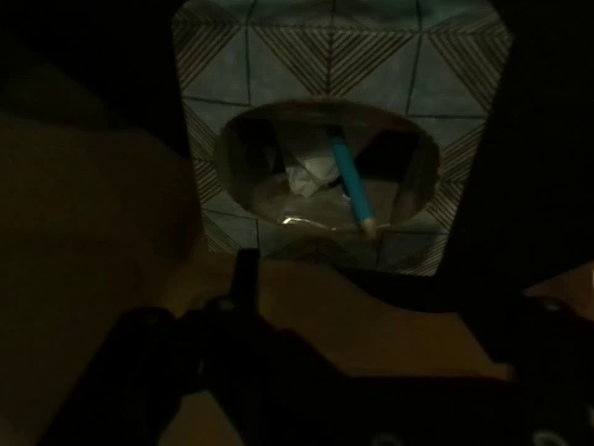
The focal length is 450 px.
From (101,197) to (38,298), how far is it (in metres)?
0.084

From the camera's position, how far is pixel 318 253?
214mm

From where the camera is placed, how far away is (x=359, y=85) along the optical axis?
153 millimetres

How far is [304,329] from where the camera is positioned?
1.186ft

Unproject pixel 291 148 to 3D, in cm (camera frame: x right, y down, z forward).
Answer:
(-0.3, -3.4, 21.0)

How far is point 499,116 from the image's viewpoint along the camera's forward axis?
0.976 feet

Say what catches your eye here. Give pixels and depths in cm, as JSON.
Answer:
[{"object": "blue pencil", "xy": [351, 180], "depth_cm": 20.4}, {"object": "crumpled pale wad", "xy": [307, 176], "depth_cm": 21.7}]

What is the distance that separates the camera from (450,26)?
0.472 ft

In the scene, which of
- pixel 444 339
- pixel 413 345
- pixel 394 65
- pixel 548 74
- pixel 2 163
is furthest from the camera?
pixel 444 339

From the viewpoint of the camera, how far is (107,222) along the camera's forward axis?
11.02 inches

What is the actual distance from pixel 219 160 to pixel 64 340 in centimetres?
12.6

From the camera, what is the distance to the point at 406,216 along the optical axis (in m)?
0.199

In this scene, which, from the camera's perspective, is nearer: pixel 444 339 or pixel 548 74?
pixel 548 74

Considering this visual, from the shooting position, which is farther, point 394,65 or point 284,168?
point 284,168

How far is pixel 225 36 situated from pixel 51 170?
0.182m

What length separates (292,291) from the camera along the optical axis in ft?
1.241

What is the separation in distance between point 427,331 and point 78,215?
346 millimetres

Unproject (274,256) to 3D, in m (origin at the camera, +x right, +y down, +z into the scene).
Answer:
(-0.011, 0.016, 0.218)
